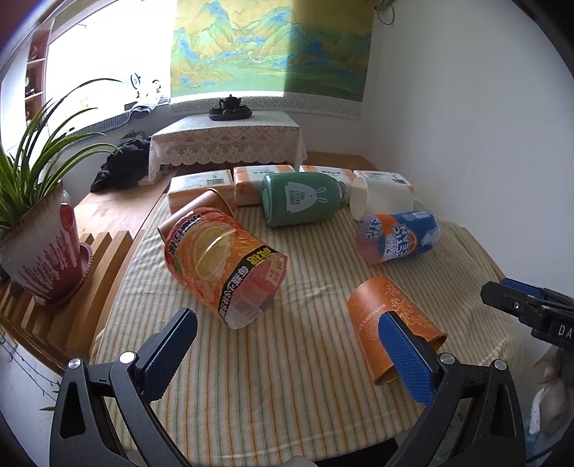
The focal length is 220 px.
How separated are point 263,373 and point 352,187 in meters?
0.32

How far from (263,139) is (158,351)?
3.249ft

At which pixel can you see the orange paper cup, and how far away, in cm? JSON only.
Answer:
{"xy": [372, 304], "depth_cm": 17.5}

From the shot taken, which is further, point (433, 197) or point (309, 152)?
point (309, 152)

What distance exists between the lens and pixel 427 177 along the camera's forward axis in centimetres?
102.0

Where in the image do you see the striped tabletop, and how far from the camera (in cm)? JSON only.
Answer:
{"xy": [287, 377], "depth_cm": 16.7}

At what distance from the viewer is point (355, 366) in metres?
0.18

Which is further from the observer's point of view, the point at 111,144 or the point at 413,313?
the point at 111,144

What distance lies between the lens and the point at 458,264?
0.944ft

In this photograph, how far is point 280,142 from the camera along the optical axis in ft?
3.04

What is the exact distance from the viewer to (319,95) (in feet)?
4.48

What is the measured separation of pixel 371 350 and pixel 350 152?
183.5cm

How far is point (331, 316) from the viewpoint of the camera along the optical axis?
0.720 ft

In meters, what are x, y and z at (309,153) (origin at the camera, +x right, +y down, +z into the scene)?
(0.171, -0.709, 1.620)

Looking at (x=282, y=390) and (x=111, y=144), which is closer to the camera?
(x=282, y=390)

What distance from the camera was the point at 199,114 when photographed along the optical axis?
4.078 ft

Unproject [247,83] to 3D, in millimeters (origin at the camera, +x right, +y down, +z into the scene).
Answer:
(-286, -1143, 1247)

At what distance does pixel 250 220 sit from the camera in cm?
33.8

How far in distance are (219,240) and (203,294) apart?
0.148ft
